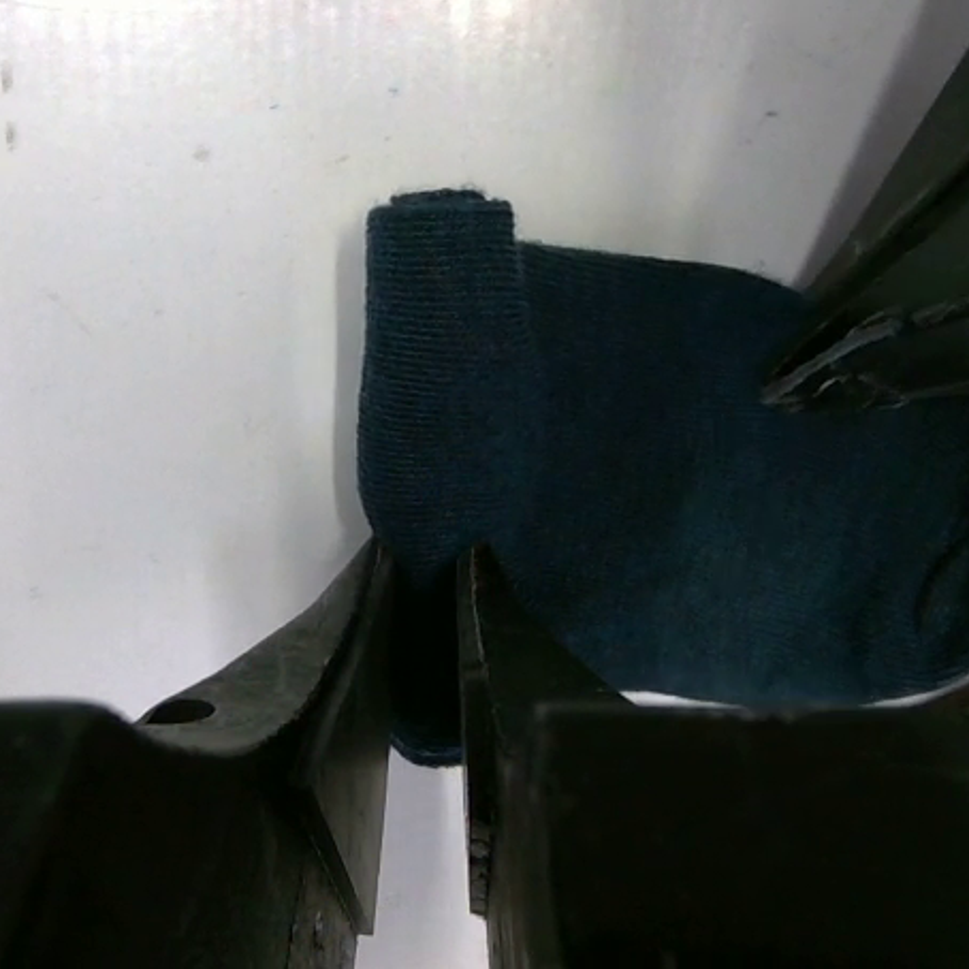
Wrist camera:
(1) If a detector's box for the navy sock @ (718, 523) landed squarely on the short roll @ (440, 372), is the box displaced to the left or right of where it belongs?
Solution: Left
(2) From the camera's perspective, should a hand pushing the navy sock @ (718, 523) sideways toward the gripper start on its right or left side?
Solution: Right
